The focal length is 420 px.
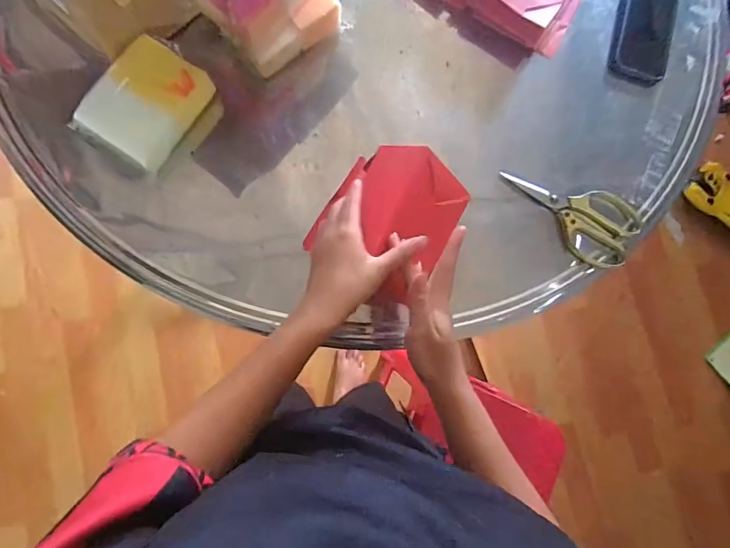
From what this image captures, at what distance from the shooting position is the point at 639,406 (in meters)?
1.457

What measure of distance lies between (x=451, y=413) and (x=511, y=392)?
103.7 cm

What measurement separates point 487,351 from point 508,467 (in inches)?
38.34

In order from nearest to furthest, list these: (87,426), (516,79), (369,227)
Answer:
(369,227) < (516,79) < (87,426)

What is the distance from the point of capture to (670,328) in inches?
61.55

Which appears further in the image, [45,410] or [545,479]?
[45,410]

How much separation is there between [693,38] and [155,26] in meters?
0.793

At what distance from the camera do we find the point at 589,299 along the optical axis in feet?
4.375

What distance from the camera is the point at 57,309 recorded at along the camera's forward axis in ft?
4.209

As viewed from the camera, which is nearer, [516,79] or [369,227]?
[369,227]

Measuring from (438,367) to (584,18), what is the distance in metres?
0.613

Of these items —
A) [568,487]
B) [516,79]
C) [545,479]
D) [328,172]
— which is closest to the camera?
[328,172]

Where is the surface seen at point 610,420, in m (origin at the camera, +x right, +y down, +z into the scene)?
(0.917, 0.548, 1.575)

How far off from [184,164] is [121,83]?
118 mm

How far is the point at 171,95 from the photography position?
1.693 feet

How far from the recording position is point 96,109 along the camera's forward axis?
0.509 meters

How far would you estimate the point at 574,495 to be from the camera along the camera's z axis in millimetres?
1315

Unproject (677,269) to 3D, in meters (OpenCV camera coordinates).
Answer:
(1.123, -0.017, 1.511)

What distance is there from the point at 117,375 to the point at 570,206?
1.278 meters

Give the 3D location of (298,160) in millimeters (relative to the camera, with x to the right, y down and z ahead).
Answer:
(-90, -153, 564)

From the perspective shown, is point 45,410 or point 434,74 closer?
point 434,74

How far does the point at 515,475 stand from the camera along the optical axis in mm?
371

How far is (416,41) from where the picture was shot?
60.3 cm
